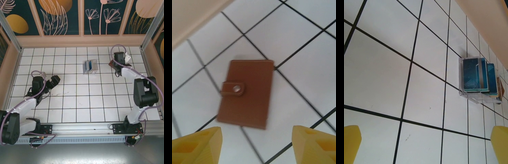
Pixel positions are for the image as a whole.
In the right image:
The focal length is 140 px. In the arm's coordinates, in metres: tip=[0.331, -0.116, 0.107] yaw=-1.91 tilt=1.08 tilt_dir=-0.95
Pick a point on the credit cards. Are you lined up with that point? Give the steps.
Credit cards: at (478, 76)
Going straight down, the gripper lands at: (364, 130)
Offset right in the picture ≈ 0.242 m
Offset up in the picture ≈ 0.128 m
Picture right, in the arm's axes = (cos(yaw), sin(yaw)) = (cos(-1.91), sin(-1.91)) = (-0.333, -0.943)
Picture up, in the arm's axes = (-sin(yaw), cos(yaw)) = (0.943, -0.333)
Move = offset right × picture right + offset up × picture up = 0.242 × (-0.333, -0.943) + 0.128 × (0.943, -0.333) = (0.040, -0.271) m
Target = tip + move = (0.331, -0.116) + (0.040, -0.271) = (0.371, -0.387) m
Distance to move = √(0.040² + (-0.271)²) = 0.274 m
Lined up (within 0.02 m)? 0.274 ≥ 0.02, so no
